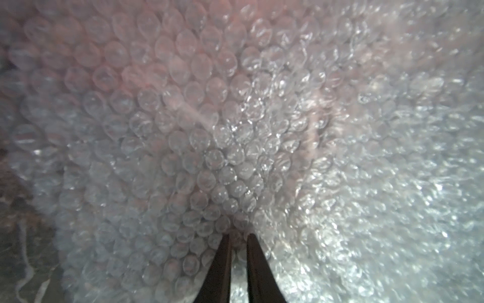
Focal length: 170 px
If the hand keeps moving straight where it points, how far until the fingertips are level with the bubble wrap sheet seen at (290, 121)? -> Around 2.7 cm.
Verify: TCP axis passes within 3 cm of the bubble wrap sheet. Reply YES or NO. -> NO.
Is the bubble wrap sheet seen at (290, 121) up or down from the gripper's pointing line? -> Up.
